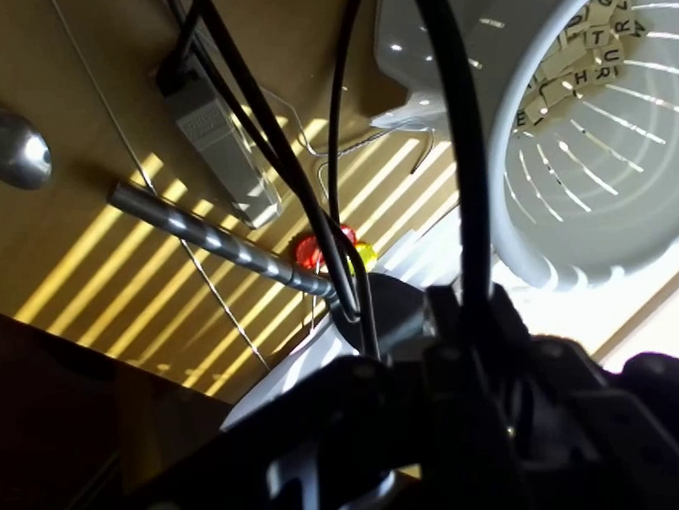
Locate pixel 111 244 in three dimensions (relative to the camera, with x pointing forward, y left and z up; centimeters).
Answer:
(48.5, 17.6, 0.8)

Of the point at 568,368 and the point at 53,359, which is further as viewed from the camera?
the point at 53,359

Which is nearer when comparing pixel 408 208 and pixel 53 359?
pixel 408 208

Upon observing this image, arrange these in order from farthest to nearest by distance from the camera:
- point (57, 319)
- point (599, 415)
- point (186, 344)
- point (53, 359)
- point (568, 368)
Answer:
point (53, 359)
point (186, 344)
point (57, 319)
point (568, 368)
point (599, 415)

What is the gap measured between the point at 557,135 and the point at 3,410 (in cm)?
138.9

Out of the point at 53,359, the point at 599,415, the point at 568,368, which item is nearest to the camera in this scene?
the point at 599,415

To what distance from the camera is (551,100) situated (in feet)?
1.748

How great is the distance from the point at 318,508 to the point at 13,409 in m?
1.562

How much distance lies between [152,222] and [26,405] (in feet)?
3.960

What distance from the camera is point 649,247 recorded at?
488mm

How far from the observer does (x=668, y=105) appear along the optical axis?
51.4 centimetres

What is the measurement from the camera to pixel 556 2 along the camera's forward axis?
341 millimetres

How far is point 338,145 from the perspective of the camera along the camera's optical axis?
513 mm

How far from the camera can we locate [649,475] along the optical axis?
83 millimetres

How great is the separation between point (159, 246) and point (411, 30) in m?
0.261

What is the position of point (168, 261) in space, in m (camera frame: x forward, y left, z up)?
(0.511, 0.140, -0.005)

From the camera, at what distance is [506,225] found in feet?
1.342

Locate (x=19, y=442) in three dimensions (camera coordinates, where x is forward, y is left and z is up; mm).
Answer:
(1505, 761, -446)

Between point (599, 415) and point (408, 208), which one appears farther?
point (408, 208)

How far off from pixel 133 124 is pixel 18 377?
3.865 feet

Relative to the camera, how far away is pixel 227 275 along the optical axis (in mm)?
539

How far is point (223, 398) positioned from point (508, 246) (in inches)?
13.14

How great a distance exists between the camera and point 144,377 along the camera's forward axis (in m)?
1.227
